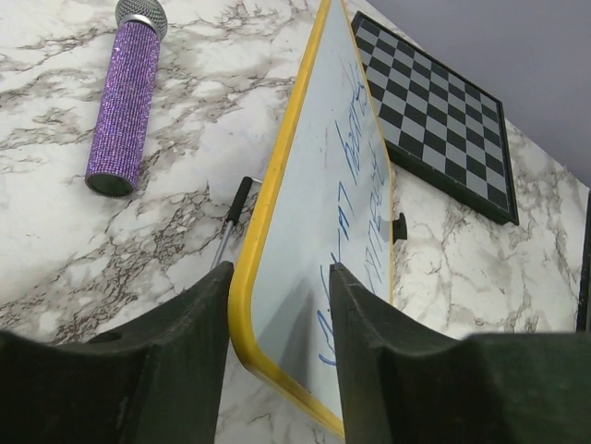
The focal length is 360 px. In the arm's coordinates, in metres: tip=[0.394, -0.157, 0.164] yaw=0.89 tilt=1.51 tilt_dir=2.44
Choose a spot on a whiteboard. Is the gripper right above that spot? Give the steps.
Whiteboard: at (323, 210)
Going straight down, the gripper lands at: (282, 272)
Error right in the picture ≈ 0.022 m
Error up in the picture ≈ 0.041 m
Picture right, in the arm's axes = (cos(yaw), sin(yaw)) = (cos(0.89), sin(0.89)) = (0.629, 0.777)
Picture up, in the arm's axes = (-sin(yaw), cos(yaw)) = (-0.777, 0.629)
Move = error right × picture right + error up × picture up = 0.022 × (0.629, 0.777) + 0.041 × (-0.777, 0.629) = (-0.018, 0.043) m
Goal = tip + move = (0.394, -0.157) + (-0.018, 0.043) = (0.376, -0.114) m
Length of the move = √((-0.018)² + 0.043²) = 0.047 m
Lined up (within 0.02 m)? 0.047 ≥ 0.02, so no
